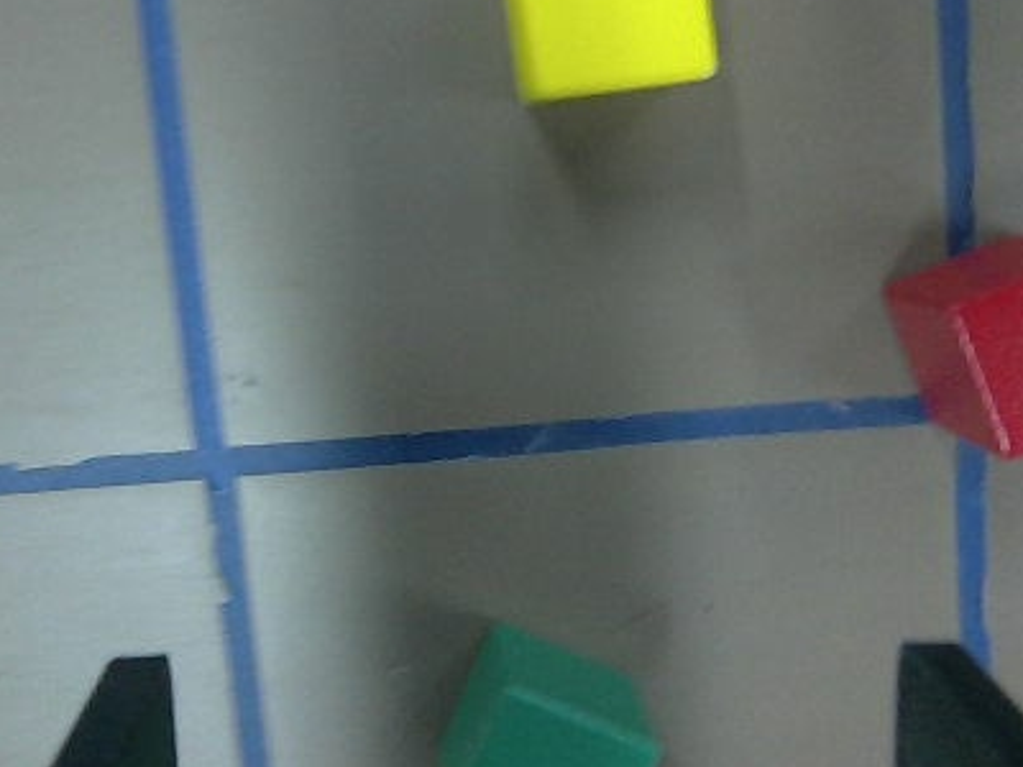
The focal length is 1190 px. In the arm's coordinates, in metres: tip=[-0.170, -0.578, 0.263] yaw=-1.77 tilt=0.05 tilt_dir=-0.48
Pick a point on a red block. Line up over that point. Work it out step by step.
Red block: at (1021, 336)
Spot straight below the gripper: (465, 364)
Gap right in the image ≈ 0.170 m
Gap up in the image ≈ 0.014 m
Image right, in the arm's axes = (cos(yaw), sin(yaw)) = (cos(-1.77), sin(-1.77)) = (-0.198, -0.980)
Image up, in the arm's axes = (-sin(yaw), cos(yaw)) = (0.980, -0.198)
Move = gap right * image right + gap up * image up = 0.170 * (-0.198, -0.980) + 0.014 * (0.980, -0.198) = (-0.020, -0.169) m
Goal = tip + move = (-0.170, -0.578) + (-0.020, -0.169) = (-0.190, -0.747) m
Length of the move = sqrt((-0.020)^2 + (-0.169)^2) = 0.170 m
Lined up before the move (within 0.02 m)? 0.170 >= 0.02, so no
